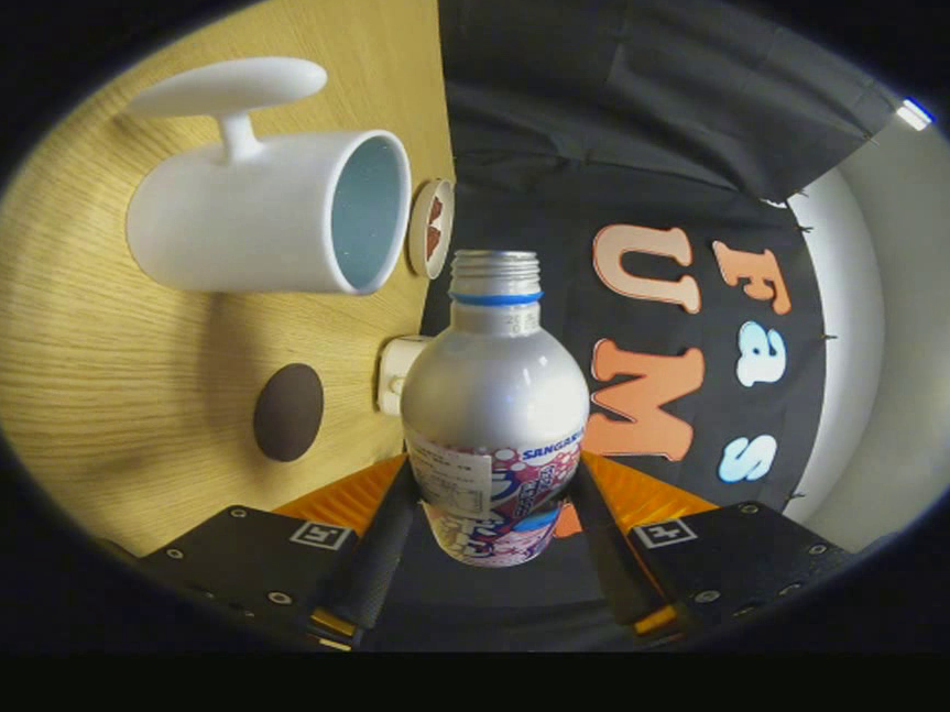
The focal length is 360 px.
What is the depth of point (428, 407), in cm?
10.5
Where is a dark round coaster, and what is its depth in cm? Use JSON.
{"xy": [291, 396], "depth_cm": 25.7}
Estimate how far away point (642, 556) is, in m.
0.06
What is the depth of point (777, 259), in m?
0.83
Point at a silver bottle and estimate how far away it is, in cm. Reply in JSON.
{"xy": [497, 385], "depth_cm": 10.0}
